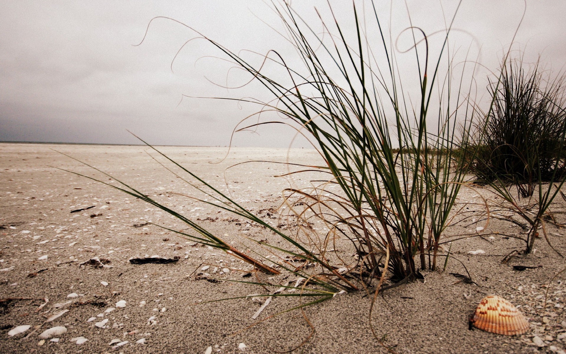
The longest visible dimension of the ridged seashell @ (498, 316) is 68 mm.
